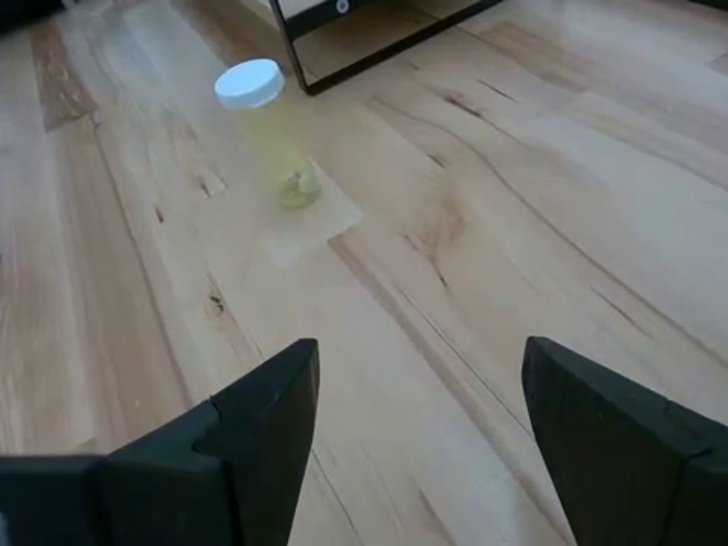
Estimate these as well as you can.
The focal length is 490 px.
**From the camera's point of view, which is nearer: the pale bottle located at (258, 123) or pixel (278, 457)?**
Closer: pixel (278, 457)

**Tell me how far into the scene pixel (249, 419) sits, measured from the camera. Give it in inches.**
I'd estimate 2.7 inches.

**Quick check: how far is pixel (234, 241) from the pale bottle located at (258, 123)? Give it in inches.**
My estimate is 2.3 inches.

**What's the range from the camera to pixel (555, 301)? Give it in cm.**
Roughly 17.0 centimetres.

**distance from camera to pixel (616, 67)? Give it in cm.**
24.7 centimetres from the camera.

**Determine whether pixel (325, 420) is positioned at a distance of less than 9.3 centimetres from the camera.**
No.

